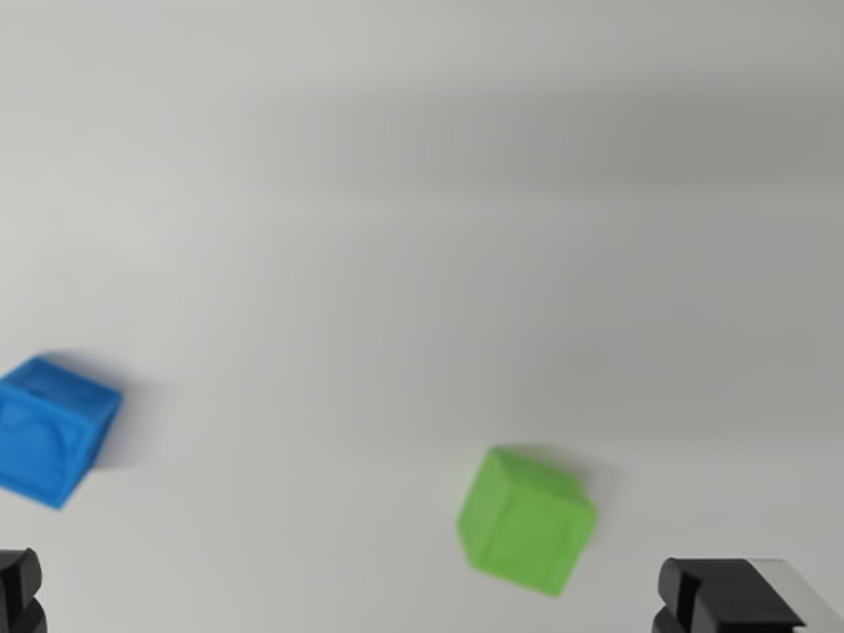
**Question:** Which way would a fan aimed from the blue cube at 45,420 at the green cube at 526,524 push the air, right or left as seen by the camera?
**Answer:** right

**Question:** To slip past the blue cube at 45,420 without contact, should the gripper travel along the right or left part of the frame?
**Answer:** right

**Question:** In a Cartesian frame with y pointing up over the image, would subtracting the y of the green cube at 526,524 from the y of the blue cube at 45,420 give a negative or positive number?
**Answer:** positive

